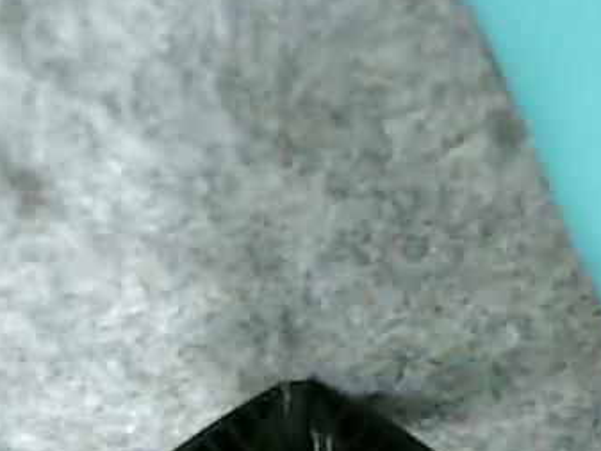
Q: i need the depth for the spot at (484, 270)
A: Approximately 4.9in.
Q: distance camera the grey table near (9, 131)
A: About 4.6in.
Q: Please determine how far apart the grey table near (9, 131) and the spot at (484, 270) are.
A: Around 2.9in.
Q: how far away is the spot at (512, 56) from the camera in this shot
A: Somewhere near 4.3in.
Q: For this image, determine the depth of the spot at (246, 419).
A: The spot at (246, 419) sits about 4.6in away.
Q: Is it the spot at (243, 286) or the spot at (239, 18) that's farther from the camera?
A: The spot at (243, 286) lies farther out.
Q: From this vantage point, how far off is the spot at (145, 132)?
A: The spot at (145, 132) sits about 4.6in away.
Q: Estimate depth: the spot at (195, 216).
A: Estimated at 4.8in.
